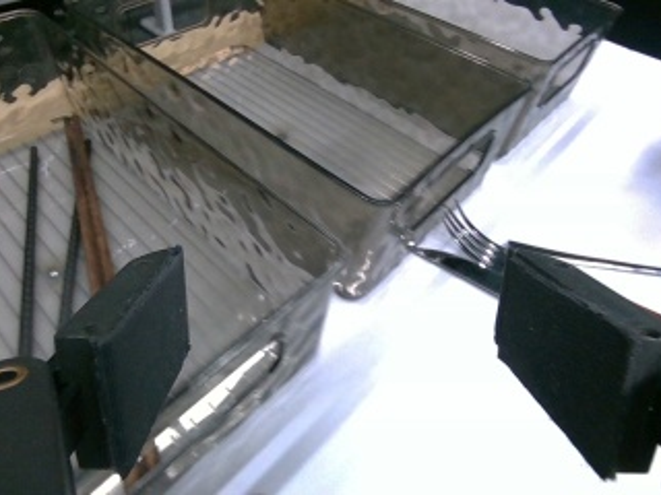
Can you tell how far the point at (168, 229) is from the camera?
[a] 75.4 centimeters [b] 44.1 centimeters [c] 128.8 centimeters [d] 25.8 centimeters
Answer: [d]
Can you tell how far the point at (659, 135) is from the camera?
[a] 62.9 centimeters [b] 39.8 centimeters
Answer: [b]
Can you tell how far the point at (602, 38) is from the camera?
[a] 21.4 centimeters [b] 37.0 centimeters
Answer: [b]
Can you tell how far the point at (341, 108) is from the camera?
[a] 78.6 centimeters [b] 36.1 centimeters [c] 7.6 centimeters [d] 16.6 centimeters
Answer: [b]
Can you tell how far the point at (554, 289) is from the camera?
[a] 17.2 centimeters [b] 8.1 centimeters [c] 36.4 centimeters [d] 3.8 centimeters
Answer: [b]
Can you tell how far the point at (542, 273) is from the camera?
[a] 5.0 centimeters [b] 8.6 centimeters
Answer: [b]
